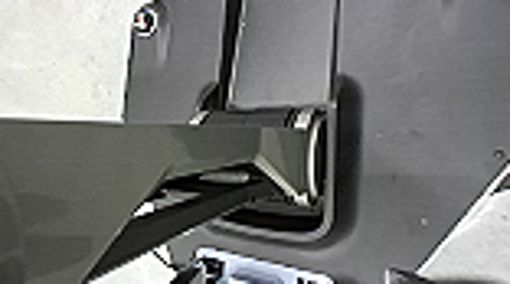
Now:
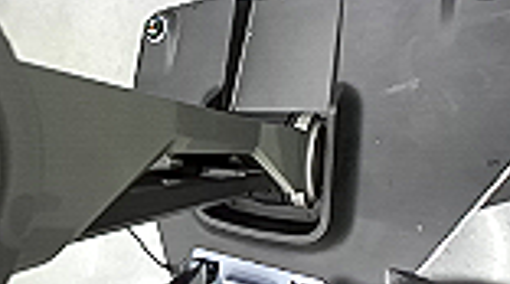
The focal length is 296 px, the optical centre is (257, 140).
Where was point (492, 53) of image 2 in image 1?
[496, 39]
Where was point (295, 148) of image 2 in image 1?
[296, 149]
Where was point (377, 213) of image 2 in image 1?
[381, 208]
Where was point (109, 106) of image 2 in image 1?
[97, 142]
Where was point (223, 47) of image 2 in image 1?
[217, 40]
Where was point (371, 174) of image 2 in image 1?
[373, 169]
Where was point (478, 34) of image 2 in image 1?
[482, 19]
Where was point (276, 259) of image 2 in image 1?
[281, 256]
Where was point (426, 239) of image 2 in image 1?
[430, 233]
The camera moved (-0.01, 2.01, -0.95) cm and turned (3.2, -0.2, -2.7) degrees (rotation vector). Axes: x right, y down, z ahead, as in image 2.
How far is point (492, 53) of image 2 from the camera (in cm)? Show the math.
In image 1: (496, 39)
Lens distortion: small
With the camera's turn undone = (496, 39) rotated by (-3.2, 0.2, 2.7) degrees = (498, 68)
Parallax in y = 68 - 53 = 15 px
Pixels from centre = 68 - 140 = -72 px
Depth = (focal length · move down - pixels from centre · move ahead) / parallax = (296 · 2.01 - (-72) · (-0.95)) / 15 = (594.96 - 68.4) / 15 = 526.56 / 15 = 35.1 cm
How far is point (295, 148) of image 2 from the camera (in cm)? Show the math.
In image 1: (296, 149)
Lens distortion: small
With the camera's turn undone = (296, 149) rotated by (-3.2, 0.2, 2.7) degrees = (296, 167)
Parallax in y = 167 - 148 = 19 px
Pixels from centre = 167 - 140 = 27 px
Depth = (focal length · move down - pixels from centre · move ahead) / parallax = (296 · 2.01 - 27 · (-0.95)) / 19 = (594.96 - (-25.65)) / 19 = 620.61 / 19 = 32.7 cm
